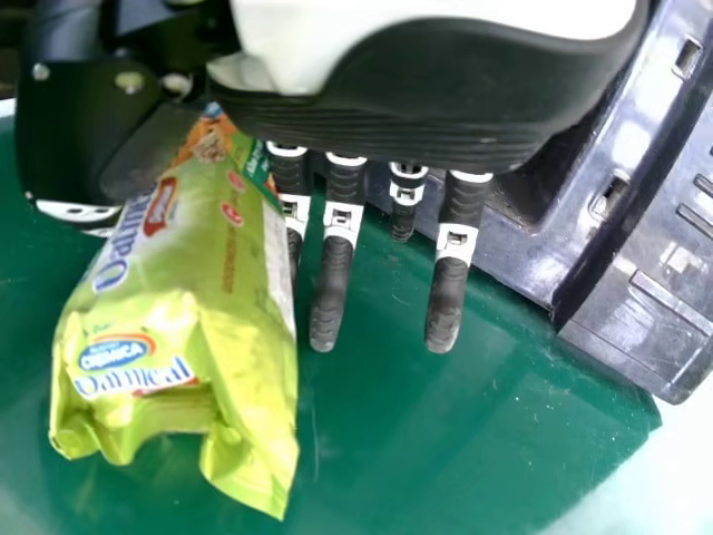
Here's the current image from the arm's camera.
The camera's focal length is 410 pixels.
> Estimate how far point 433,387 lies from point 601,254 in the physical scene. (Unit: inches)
Approx. 4.8 in
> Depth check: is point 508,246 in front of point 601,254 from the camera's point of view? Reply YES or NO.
NO
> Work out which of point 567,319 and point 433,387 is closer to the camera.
Point 433,387
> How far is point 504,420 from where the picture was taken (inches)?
Approx. 6.0 in
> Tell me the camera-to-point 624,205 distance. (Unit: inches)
Approx. 7.7 in
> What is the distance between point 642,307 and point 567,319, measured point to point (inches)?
Approx. 1.6 in
